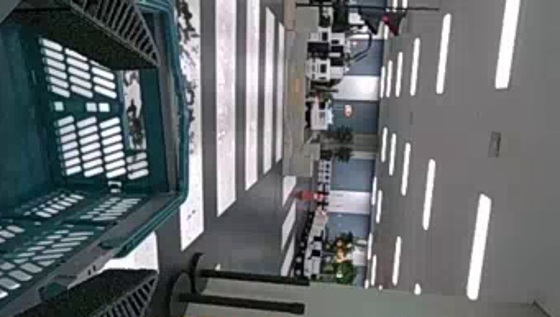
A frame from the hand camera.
> What's the range from the camera to the spot at pixel (501, 165) (feet)? Number only.
11.5
> Need depth of the crate at (17, 122) from the camera. Measure in feet. Number only.
1.2
> How far does the spot at pixel (449, 270) sit from the crate at (17, 122) (feet)? Number only.
17.7
